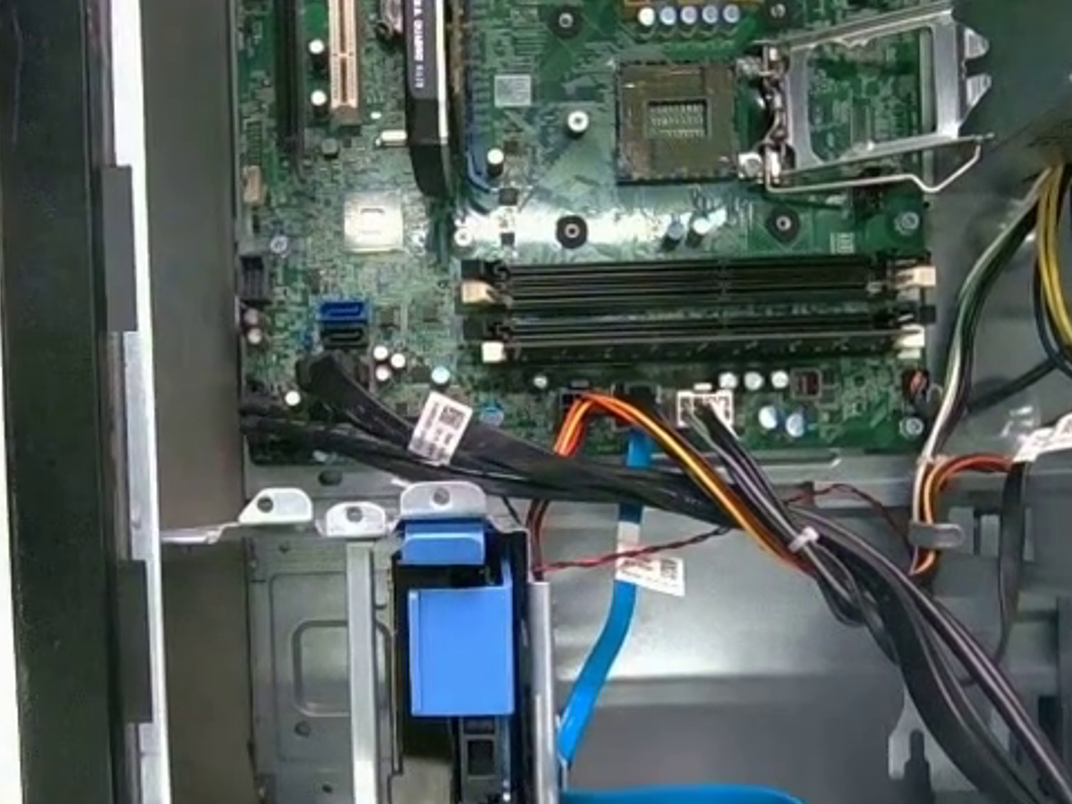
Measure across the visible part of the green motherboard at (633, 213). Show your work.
Real size ≈ 24.3 cm
Edge pixels: (242, 213), (925, 213)
Size in the image = 925 - 242 = 683 px
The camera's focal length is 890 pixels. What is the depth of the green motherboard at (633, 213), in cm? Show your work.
Distance = focal length * real size / size in the image = 890 * 24.3 / 683 = 31.7 cm
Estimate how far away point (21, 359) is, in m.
0.166
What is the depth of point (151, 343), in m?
0.174
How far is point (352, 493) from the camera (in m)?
0.334
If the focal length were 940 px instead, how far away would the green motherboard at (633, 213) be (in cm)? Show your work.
Distance = focal length * real size / size in the image = 940 * 24.3 / 683 = 33.4 cm
